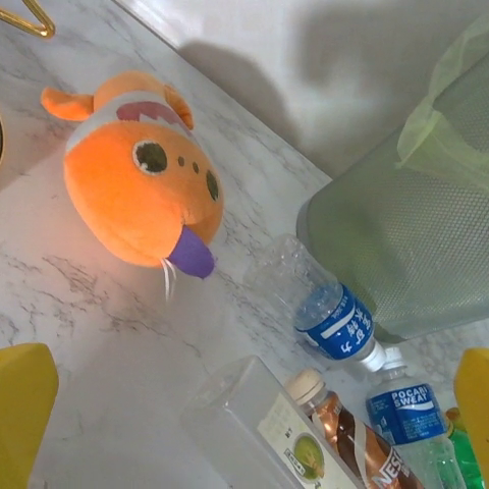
pointing line of jaws within 0.03 metres of the orange plush toy at (x=143, y=182)
Answer yes or no.
No
How far do the fingertips need to slide left or right to match up with the brown bottle at (x=373, y=460)? In meters, please. Reply in plain English.
About 0.092 metres right, I think.
What forward distance along the gripper's pointing direction separates the fingertips from the Pocari Sweat bottle at (x=306, y=295)? In meters, please. Reply in plain English.
The Pocari Sweat bottle at (x=306, y=295): 0.214 metres.
Identify whether the end effector should move up or down in the wrist image to point at the brown bottle at (x=373, y=460). Reply in plain English.
Go down.
